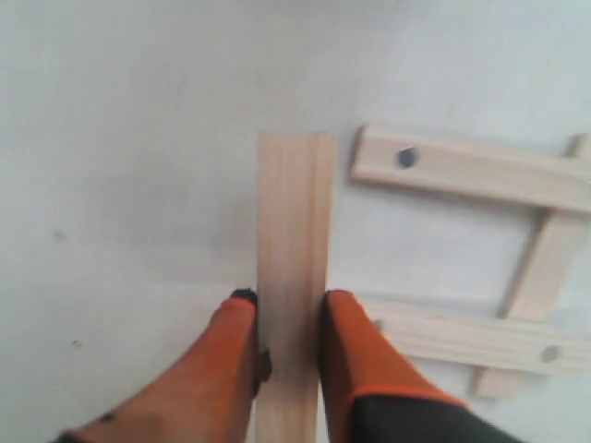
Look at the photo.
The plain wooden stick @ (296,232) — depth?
Roughly 10.3 centimetres
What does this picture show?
A gripper with orange-red fingers holds a flat strip of pale wood above a light grey surface, with more joined wooden strips lying to the right.
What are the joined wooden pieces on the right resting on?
They are resting on a light grey surface.
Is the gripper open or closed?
It is closed on a flat strip of wood.
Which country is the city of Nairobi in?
Nairobi is in Kenya.
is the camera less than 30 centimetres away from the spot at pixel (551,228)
Yes
